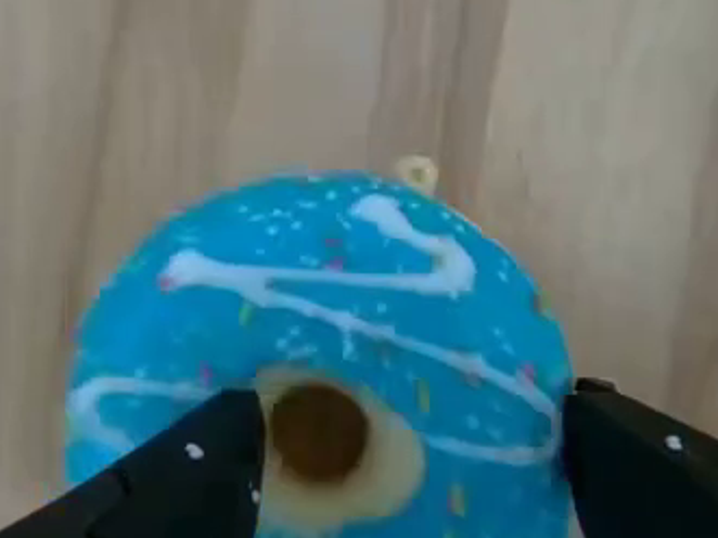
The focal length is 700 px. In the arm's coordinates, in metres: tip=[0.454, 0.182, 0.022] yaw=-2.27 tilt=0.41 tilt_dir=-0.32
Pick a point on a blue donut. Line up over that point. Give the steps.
Blue donut: at (326, 274)
Where the gripper would land: (414, 404)
Offset right in the image ≈ -0.012 m
Offset up in the image ≈ 0.020 m
Image right, in the arm's axes = (cos(yaw), sin(yaw)) = (cos(-2.27), sin(-2.27)) = (-0.644, -0.765)
Image up, in the arm's axes = (-sin(yaw), cos(yaw)) = (0.765, -0.644)
Move = offset right · image right + offset up · image up = -0.012 · (-0.644, -0.765) + 0.020 · (0.765, -0.644) = (0.023, -0.004) m
New position = tip + move = (0.454, 0.182) + (0.023, -0.004) = (0.477, 0.178) m
Length of the move = √(0.023² + (-0.004)²) = 0.023 m
Lined up before moving (within 0.02 m)? 0.023 ≥ 0.02, so no
